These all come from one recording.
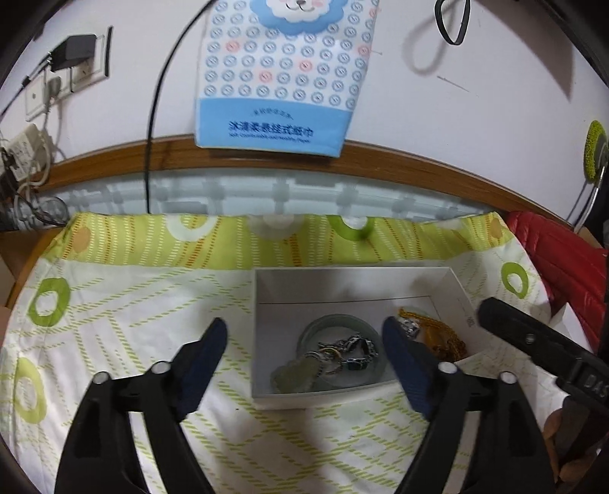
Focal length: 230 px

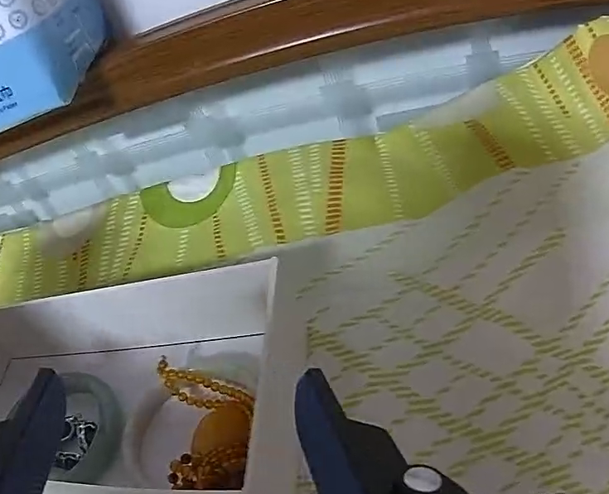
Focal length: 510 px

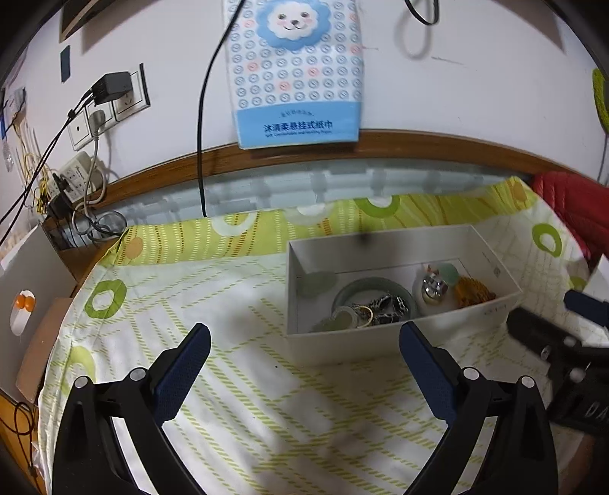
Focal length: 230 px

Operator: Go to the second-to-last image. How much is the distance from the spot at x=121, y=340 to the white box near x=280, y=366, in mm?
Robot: 99 millimeters
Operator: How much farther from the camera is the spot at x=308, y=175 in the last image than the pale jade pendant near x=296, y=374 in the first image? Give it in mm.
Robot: 203 millimeters
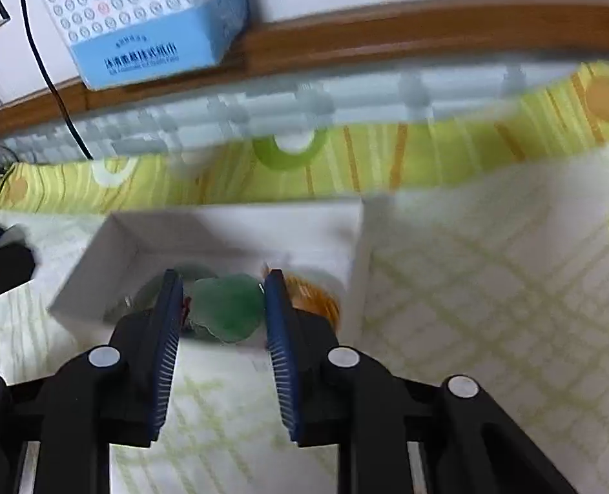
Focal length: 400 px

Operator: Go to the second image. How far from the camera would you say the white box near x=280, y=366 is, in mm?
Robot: 179 millimeters
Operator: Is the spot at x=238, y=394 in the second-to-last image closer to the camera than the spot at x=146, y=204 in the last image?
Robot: yes
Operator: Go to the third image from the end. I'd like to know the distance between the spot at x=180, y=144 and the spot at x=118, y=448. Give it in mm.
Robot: 234 millimeters
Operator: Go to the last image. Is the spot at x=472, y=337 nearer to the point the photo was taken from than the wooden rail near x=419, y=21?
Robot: yes
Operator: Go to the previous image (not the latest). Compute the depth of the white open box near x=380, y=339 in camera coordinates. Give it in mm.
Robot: 139 millimeters
